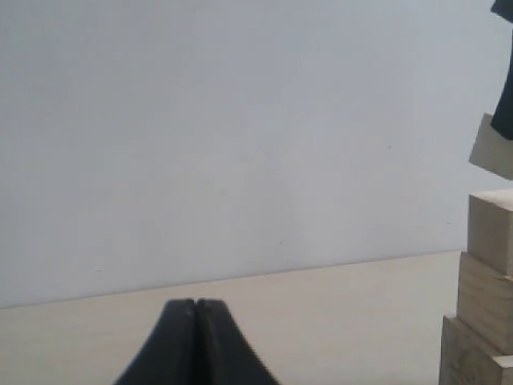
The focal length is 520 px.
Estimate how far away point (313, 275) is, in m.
0.731
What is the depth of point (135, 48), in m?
0.638
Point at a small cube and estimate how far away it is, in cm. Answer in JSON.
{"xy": [501, 215], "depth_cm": 37.9}
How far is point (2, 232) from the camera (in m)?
0.682
